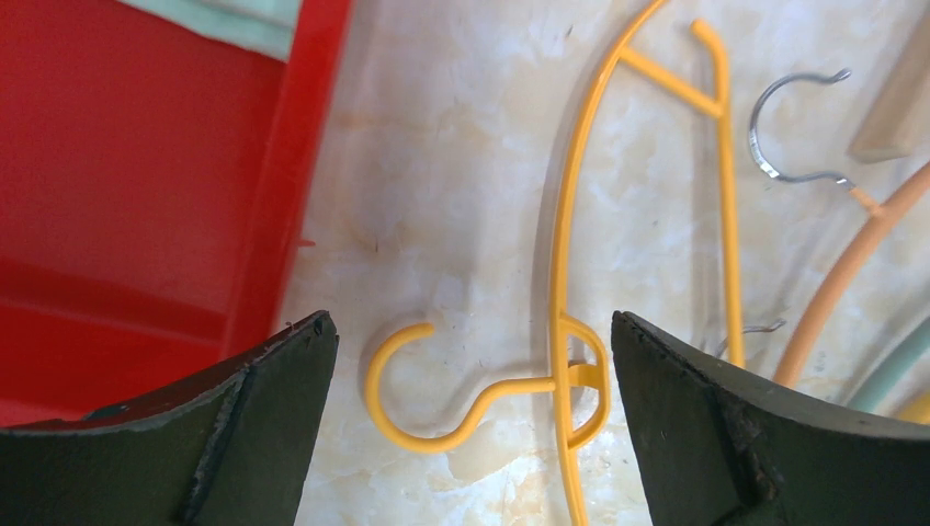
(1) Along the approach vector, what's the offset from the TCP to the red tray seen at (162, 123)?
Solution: ~10.0 cm
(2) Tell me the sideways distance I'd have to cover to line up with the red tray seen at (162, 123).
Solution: 13.8 cm to the left
